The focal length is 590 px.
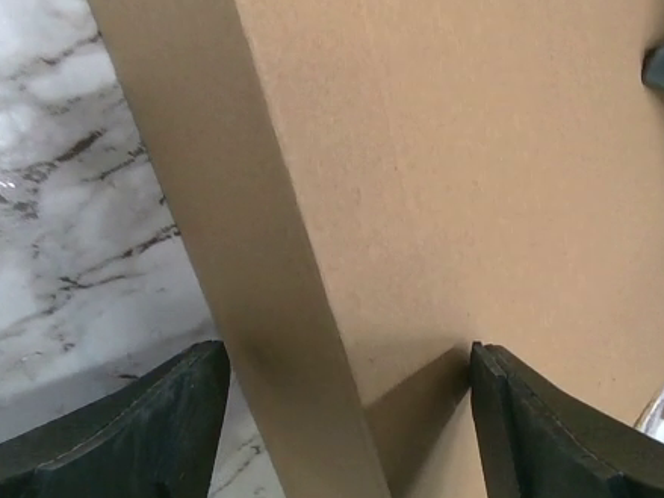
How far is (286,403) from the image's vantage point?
15.4 centimetres

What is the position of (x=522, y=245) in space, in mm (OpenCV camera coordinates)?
(55, -1, 166)

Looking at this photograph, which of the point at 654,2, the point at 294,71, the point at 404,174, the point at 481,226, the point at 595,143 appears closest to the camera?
the point at 294,71

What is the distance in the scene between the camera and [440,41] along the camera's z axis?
14.0 cm

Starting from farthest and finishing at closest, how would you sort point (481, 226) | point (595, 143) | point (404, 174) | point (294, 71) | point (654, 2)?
point (654, 2), point (595, 143), point (481, 226), point (404, 174), point (294, 71)

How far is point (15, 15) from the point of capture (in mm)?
133

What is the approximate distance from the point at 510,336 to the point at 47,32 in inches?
5.40

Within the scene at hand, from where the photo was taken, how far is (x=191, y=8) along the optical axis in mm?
113

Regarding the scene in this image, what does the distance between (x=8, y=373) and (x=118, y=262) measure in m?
0.03

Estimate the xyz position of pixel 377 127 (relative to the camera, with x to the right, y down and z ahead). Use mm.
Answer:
(10, -25, 126)

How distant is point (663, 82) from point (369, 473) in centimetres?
18.0

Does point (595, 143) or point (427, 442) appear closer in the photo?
point (427, 442)

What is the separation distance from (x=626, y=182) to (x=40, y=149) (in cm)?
18.9

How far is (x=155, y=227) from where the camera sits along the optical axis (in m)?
0.15

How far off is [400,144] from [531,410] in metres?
0.06

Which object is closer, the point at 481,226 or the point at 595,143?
the point at 481,226

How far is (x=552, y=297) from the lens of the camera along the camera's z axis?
180 millimetres

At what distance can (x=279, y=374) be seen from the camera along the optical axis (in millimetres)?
149

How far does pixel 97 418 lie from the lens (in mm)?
96

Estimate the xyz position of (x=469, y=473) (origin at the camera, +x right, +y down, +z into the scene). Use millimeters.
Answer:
(37, 60, 152)

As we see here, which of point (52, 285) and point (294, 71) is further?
point (52, 285)

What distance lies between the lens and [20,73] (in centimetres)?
13.4

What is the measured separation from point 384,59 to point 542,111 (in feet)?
0.22
